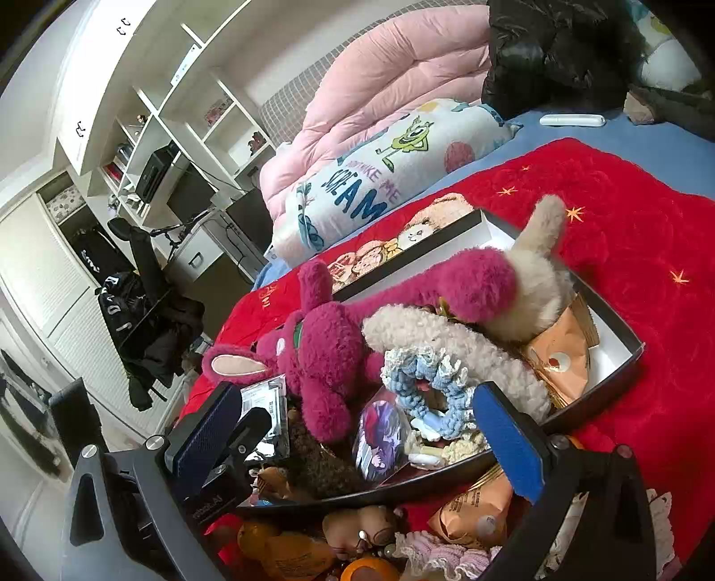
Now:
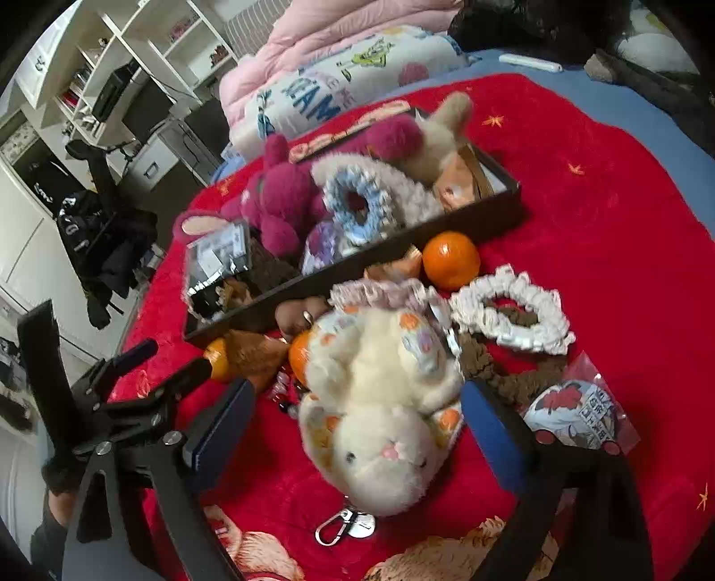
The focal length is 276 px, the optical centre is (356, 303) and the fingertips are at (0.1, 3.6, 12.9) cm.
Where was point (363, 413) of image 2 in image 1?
out of view
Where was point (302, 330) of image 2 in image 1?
[356, 552]
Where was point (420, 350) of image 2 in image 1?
out of view
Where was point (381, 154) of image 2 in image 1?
[461, 315]
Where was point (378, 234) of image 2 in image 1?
[458, 435]
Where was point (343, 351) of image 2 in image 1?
out of view
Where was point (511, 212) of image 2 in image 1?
[626, 377]
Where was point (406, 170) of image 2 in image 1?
[495, 332]
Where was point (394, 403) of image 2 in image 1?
out of view
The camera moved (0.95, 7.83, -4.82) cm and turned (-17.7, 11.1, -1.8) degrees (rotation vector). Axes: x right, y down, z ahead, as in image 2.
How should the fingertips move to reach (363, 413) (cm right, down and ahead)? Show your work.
Same point in image 1: out of view, so can't triangulate
Depth ≈ 11.6 cm
Right of the camera ≈ 0.3 cm
Down from the camera ≈ 4.9 cm
From the fingertips = (right, down, depth) - fingertips = (0.3, 4.9, 11.6) - (0.1, 3.6, 12.9) = (0.2, 1.3, -1.3) cm
Would the fingertips close on that exact spot? yes
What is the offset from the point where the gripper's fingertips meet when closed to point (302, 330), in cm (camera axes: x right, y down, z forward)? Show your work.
Same point in image 1: (356, 552)
Lens distortion: too large to triangulate
Depth ≈ 18.8 cm
Right of the camera = (x - centre x) × depth / focal length = (302 - 356) × 18.8 / 276 = -3.7 cm
Down from the camera = (y - centre y) × depth / focal length = (330 - 303) × 18.8 / 276 = 1.8 cm
From the fingertips = (right, down, depth) - fingertips = (-3.7, 1.8, 18.8) - (0.1, 3.6, 12.9) = (-3.8, -1.8, 5.9) cm
Would the fingertips close on that exact spot? no
